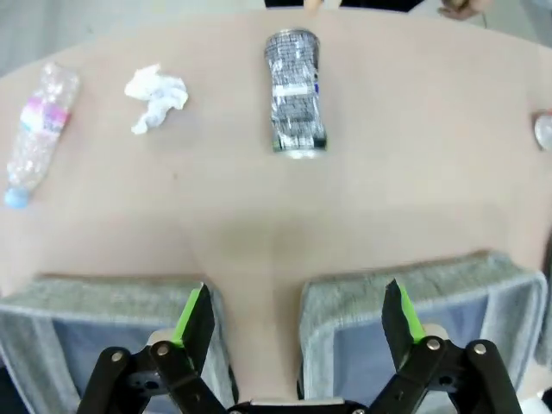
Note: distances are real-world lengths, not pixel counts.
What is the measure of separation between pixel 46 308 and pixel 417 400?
31.4cm

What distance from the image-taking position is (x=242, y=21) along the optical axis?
28.7 cm

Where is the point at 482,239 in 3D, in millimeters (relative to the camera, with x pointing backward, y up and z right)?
(-323, -33, 244)

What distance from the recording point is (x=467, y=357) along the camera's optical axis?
0.085 metres

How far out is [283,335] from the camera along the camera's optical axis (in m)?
0.329

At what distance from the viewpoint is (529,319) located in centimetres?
27.3

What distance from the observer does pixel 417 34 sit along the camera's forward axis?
29.1cm

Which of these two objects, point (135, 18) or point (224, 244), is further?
point (135, 18)

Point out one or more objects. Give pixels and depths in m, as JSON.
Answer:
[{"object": "tabletop", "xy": [388, 197], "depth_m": 0.314}, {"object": "dented silver-black can", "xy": [295, 94], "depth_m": 0.255}, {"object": "red drink can", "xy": [543, 130], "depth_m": 0.302}, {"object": "baskets", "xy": [436, 284], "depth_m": 0.273}, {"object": "paper wad", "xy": [154, 97], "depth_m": 0.262}]

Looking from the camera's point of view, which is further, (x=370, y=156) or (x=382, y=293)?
(x=370, y=156)

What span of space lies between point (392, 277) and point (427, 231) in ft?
0.217

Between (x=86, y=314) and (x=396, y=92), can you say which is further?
(x=396, y=92)

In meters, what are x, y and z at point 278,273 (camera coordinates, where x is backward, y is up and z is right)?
(-0.321, -0.064, -0.002)

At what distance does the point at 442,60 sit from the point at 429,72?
2.7 centimetres

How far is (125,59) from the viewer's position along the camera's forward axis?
0.288 meters

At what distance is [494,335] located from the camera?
32.6cm

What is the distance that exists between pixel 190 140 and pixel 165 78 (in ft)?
0.223

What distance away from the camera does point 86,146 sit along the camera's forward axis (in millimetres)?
299
